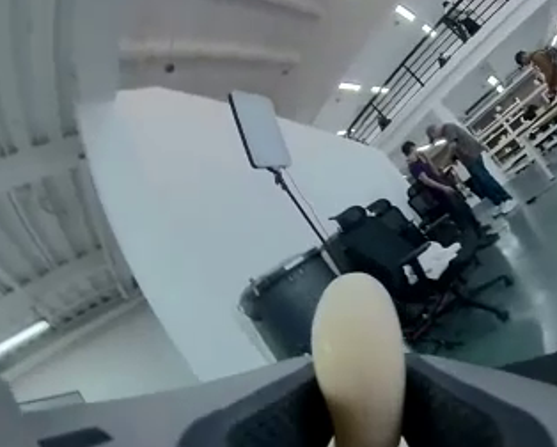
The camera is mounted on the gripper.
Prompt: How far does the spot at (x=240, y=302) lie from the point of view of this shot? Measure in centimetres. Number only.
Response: 164.8

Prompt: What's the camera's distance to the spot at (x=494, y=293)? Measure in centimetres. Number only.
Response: 147.5

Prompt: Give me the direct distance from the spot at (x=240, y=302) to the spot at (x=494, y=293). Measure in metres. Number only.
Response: 1.772

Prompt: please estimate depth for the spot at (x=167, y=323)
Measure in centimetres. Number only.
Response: 130.2

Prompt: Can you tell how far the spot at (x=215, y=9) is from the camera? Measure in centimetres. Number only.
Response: 477.0

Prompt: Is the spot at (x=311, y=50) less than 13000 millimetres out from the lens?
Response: yes

